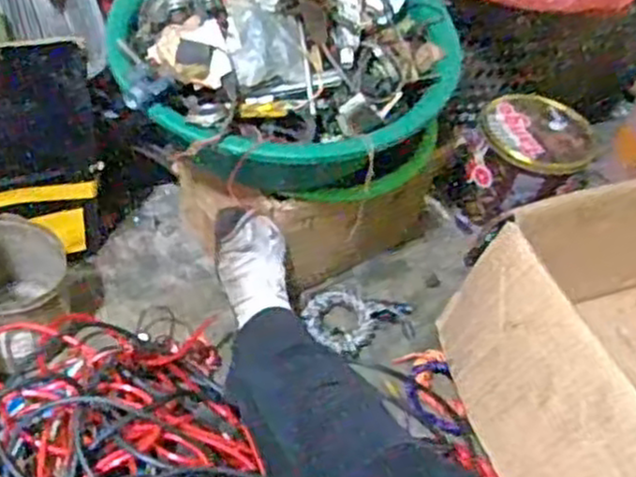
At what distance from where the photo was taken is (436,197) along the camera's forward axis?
1.099 meters

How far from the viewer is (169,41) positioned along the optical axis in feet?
2.295

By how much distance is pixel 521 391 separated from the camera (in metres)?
0.786

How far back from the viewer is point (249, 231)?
792 millimetres

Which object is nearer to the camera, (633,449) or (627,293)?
(633,449)

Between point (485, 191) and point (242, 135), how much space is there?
46.4cm

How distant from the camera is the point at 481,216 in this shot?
107.5 centimetres

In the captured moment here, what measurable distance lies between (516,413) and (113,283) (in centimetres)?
50.4

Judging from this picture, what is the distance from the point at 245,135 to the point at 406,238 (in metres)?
0.430

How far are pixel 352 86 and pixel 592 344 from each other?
0.324 metres

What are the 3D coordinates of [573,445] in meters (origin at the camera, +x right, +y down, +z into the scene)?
(0.231, 0.194, 0.745)

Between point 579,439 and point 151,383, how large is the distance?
0.414 meters

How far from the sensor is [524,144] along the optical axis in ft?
3.336

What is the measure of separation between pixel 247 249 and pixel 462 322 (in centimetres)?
26.0

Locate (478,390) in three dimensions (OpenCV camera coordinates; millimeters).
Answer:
(163, 161, 828)

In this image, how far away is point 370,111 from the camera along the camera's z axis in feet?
2.317

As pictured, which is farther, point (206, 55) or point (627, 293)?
point (627, 293)

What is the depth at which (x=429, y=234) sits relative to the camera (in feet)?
3.699

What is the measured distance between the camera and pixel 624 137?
1.226 m

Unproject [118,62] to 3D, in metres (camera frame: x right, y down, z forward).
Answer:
(-0.202, -0.178, 0.725)
